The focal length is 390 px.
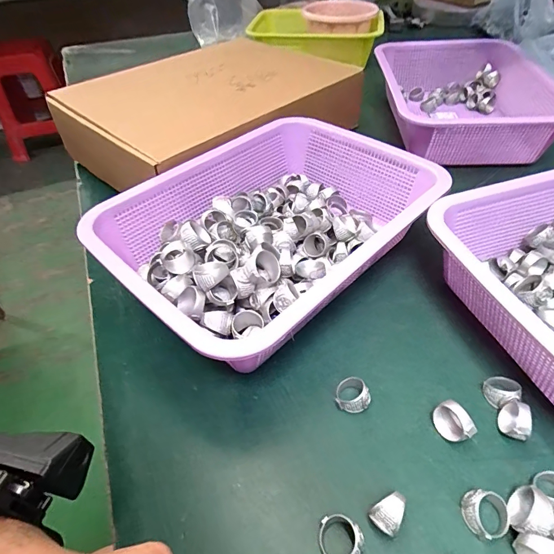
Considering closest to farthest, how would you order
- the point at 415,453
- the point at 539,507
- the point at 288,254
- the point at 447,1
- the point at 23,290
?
the point at 539,507 → the point at 415,453 → the point at 288,254 → the point at 447,1 → the point at 23,290

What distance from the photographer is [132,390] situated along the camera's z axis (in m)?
0.321

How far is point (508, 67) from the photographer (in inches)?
24.80

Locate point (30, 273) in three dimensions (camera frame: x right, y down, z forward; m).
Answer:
(-0.861, -0.013, 1.374)

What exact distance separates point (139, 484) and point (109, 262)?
0.536 ft

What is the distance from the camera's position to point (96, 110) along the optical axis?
628mm

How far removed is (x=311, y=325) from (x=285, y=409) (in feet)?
0.266

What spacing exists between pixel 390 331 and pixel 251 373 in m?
0.132

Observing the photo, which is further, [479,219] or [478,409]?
[479,219]

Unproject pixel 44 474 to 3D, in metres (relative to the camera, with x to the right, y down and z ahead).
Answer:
(-0.128, 0.109, 0.217)

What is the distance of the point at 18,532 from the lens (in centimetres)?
20.3

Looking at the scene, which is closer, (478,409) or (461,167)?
(478,409)

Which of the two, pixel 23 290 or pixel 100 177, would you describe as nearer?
pixel 100 177

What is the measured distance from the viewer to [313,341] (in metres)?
0.345

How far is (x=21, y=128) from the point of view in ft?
5.735

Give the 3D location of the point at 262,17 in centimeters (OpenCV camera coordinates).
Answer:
(-3.3, -57.3, 86.9)

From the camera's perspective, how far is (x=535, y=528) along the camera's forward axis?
0.225 metres

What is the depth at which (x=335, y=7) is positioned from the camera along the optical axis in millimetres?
873

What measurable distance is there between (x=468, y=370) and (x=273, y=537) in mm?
198

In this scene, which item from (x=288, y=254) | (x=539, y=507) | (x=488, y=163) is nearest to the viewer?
(x=539, y=507)

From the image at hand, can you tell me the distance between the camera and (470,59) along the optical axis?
0.662 m

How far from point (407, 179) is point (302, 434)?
28.6 centimetres

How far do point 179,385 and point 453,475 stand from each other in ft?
0.702
